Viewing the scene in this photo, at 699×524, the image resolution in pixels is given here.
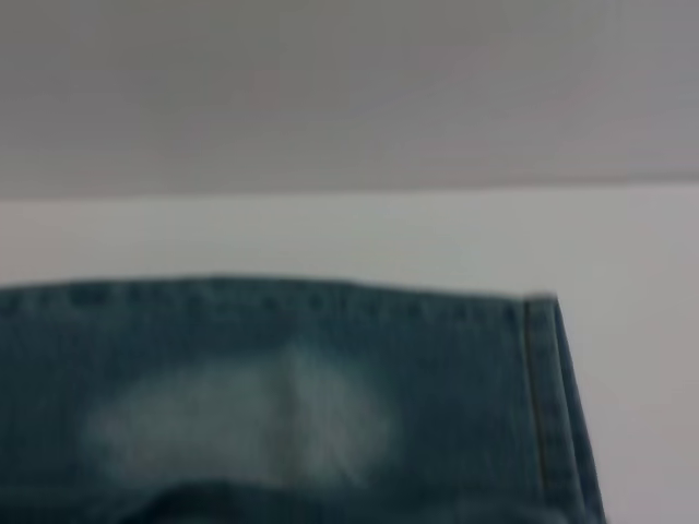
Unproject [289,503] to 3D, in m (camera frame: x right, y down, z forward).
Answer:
(-0.031, 0.113, 0.312)

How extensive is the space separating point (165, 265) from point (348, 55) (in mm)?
192

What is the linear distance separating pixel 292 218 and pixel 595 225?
212 millimetres

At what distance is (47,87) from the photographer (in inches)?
17.87

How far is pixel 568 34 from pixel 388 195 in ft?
0.553

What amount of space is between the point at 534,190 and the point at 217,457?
28.6 cm

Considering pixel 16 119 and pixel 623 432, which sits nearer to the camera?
pixel 623 432

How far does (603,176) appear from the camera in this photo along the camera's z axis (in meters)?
0.465

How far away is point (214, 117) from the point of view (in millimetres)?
456

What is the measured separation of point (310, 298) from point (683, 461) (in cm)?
22.3

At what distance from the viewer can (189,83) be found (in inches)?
17.19

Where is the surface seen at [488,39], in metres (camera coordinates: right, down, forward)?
(0.077, -0.132, 0.392)

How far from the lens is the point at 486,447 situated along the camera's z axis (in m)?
0.327

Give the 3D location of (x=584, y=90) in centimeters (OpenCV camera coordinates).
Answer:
(14.1, -10.8, 41.2)

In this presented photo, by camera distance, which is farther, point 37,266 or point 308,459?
point 37,266

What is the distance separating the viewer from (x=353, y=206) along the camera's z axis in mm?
490

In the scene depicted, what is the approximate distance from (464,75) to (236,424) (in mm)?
248

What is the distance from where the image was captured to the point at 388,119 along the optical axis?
0.442 m

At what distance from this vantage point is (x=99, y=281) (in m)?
0.454

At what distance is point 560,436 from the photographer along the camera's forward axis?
0.324m
